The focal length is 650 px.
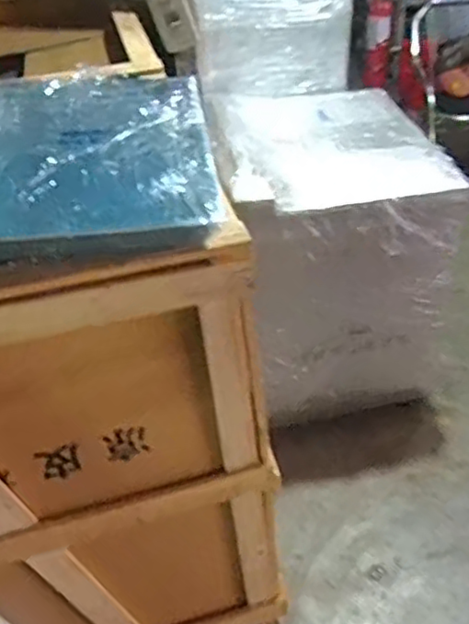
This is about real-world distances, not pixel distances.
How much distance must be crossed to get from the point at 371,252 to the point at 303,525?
72.8cm

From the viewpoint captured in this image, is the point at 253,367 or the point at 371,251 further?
the point at 371,251

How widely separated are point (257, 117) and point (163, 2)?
841mm

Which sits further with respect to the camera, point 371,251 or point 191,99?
point 371,251

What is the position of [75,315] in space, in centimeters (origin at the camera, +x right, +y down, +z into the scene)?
(-21.9, 0.4, 94.1)

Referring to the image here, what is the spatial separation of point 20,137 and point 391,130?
1.02m

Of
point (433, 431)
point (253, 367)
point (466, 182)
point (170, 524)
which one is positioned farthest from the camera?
point (433, 431)

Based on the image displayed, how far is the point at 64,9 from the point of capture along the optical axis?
1939 mm

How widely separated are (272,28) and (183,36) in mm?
651

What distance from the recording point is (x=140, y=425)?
109.8 centimetres

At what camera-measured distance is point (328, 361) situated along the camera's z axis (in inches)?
70.20

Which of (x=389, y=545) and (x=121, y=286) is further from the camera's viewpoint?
(x=389, y=545)

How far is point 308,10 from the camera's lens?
1813 mm

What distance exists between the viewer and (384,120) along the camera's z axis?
1.73 metres

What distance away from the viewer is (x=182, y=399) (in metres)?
1.08

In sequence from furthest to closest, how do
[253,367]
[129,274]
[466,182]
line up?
[466,182] → [253,367] → [129,274]

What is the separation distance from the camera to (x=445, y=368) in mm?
2099

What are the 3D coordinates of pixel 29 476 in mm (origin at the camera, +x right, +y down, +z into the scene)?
(-327, 266, 1101)

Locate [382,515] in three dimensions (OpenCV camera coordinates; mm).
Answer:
(418, 572, 1817)

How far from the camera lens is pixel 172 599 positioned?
137.8 cm

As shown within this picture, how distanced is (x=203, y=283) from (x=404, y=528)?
109.1cm

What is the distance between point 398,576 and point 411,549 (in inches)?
3.33

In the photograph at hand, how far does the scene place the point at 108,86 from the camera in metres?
1.19
